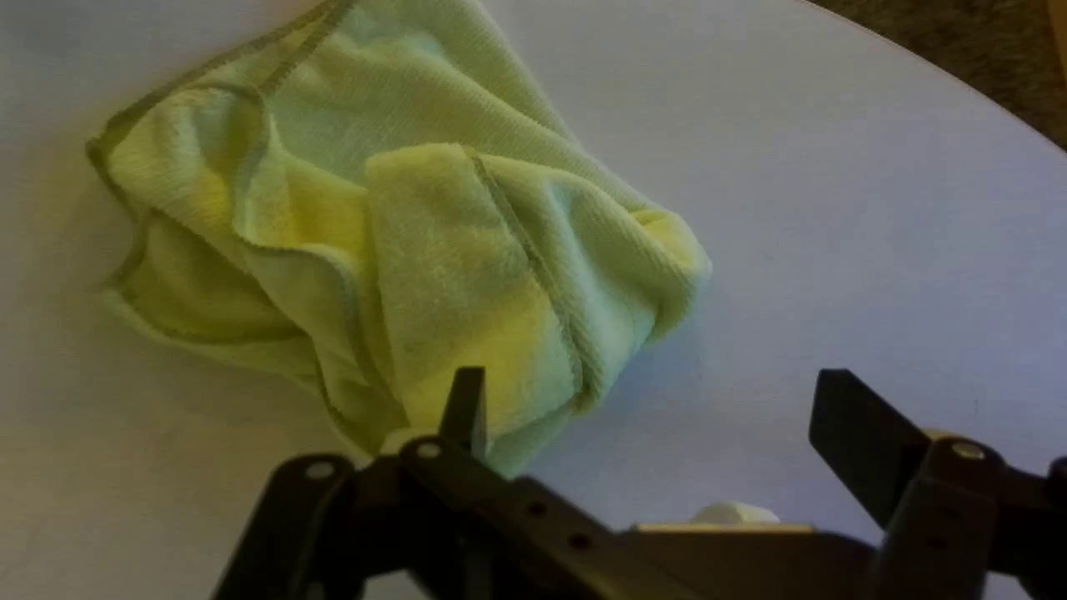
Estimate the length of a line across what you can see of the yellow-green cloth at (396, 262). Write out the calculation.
Physical size ≈ 20.0 cm
Opposite edges: (209, 63), (556, 431)
Apparent size = sqrt((556 - 209)^2 + (431 - 63)^2) = 506 px
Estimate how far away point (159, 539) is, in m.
0.239
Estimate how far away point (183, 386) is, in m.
0.243
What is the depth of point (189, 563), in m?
0.241
